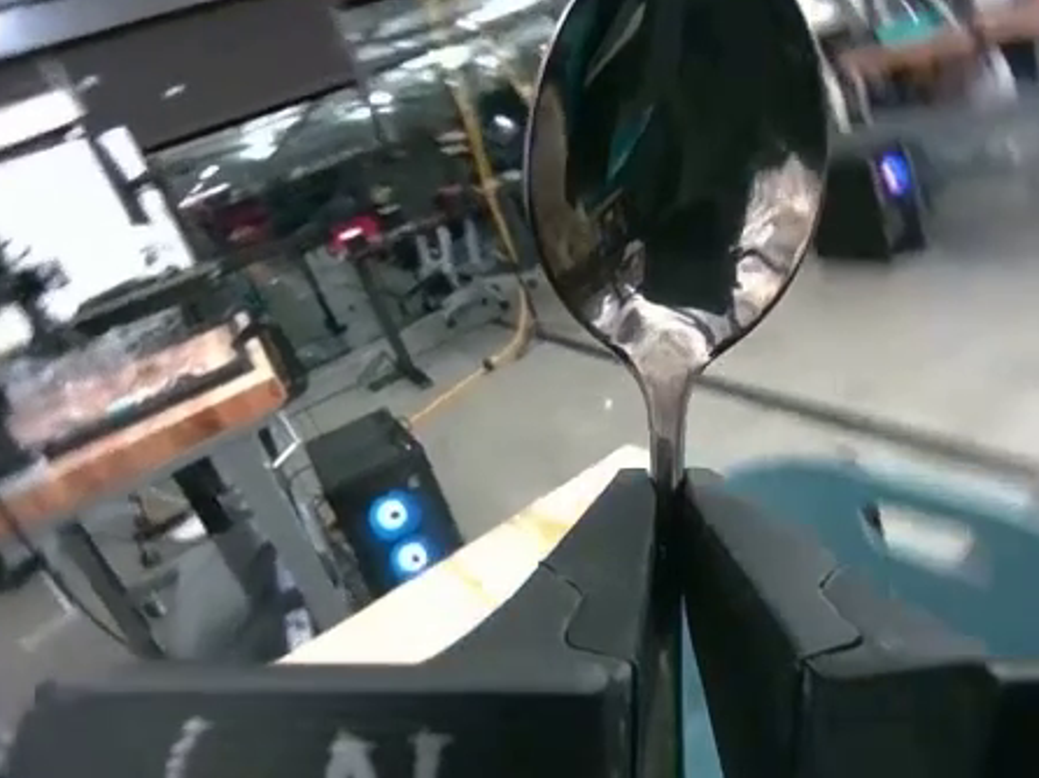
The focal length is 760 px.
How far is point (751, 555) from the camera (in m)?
0.077
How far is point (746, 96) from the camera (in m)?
0.097
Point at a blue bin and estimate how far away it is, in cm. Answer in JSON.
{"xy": [1028, 595], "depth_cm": 20.7}
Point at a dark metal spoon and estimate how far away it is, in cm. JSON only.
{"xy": [676, 117], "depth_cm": 9.8}
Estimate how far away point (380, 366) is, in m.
4.212
